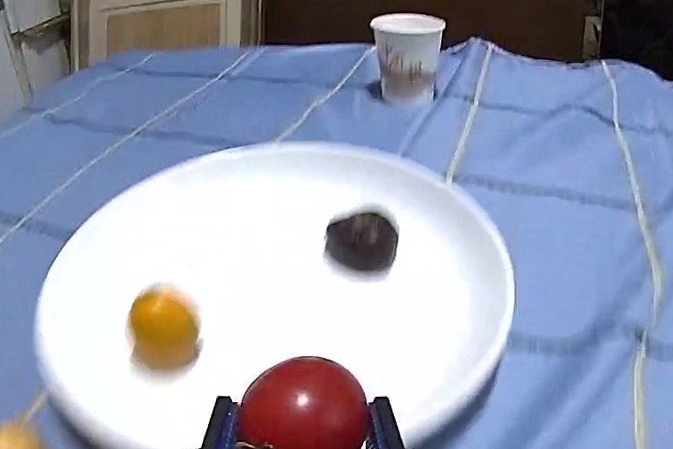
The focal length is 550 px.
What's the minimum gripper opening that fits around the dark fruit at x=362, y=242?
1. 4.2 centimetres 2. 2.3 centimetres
1.
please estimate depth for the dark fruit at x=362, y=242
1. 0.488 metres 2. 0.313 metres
2.
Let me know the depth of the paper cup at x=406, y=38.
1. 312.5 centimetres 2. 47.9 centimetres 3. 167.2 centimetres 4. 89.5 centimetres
2.
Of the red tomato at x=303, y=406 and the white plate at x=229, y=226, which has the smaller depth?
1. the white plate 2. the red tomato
2.
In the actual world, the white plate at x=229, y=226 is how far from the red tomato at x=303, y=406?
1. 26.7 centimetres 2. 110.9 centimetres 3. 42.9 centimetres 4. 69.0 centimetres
1.
